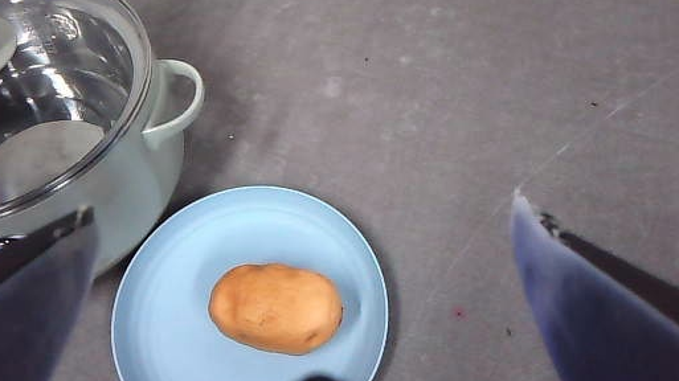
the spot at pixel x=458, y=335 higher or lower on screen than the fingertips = lower
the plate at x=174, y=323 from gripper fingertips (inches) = 14.1
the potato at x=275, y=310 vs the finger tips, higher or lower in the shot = lower
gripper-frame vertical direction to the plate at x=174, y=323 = down
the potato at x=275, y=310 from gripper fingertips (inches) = 11.5
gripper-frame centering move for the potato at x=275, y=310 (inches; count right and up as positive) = [-0.9, -7.9]
